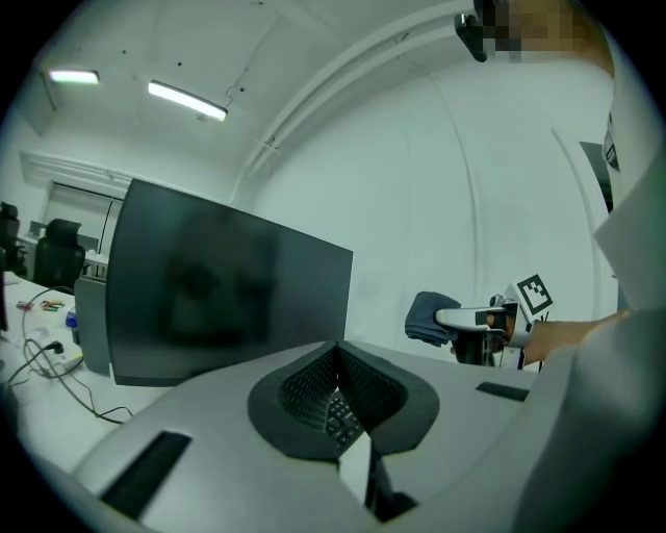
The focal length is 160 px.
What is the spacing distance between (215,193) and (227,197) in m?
0.224

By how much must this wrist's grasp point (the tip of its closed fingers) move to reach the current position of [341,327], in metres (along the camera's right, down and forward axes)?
(0.017, 0.157, 0.401)

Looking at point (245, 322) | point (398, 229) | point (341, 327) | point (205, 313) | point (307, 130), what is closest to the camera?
point (205, 313)

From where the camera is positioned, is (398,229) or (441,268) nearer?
(441,268)

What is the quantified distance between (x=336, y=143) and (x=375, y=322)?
5.186 ft

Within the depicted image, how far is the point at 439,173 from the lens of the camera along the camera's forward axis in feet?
1.962

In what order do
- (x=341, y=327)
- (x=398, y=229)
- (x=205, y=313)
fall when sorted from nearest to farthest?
(x=205, y=313)
(x=341, y=327)
(x=398, y=229)

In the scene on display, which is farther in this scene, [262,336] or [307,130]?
[307,130]

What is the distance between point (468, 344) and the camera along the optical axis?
0.632 feet

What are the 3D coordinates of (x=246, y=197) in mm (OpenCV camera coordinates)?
(-1746, -1352, 2725)

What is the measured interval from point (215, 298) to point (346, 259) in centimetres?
38.8

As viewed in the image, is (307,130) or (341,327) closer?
(341,327)

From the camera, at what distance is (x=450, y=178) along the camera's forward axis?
56.0 centimetres

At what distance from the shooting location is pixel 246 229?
29.5cm

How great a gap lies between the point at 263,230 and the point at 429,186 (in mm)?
739

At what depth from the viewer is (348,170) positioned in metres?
1.089

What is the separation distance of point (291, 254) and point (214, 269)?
176mm

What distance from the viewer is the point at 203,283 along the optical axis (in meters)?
0.236

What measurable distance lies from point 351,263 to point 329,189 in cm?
89.8

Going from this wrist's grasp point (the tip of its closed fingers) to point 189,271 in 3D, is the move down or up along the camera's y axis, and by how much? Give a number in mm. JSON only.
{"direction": "up", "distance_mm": 43}

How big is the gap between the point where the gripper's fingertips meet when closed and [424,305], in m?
0.180

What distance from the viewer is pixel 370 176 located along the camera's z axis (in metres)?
0.913

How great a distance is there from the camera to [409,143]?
738mm

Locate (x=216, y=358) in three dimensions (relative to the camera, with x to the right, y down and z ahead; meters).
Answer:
(-0.232, 0.185, 0.240)

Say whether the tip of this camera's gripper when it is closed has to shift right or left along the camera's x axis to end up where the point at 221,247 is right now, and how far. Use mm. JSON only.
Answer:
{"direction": "left", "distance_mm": 223}

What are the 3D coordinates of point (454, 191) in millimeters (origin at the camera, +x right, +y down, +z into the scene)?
(517, -322, 544)

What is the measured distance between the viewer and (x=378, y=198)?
841 mm
